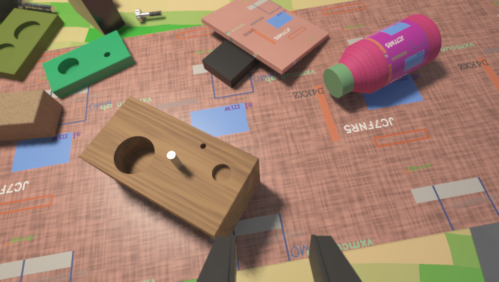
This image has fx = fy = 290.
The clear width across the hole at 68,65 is 2.4 cm.
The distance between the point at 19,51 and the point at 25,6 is 8.7 cm.
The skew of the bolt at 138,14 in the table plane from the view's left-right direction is 6°.
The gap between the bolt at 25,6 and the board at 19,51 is 0.5 cm.
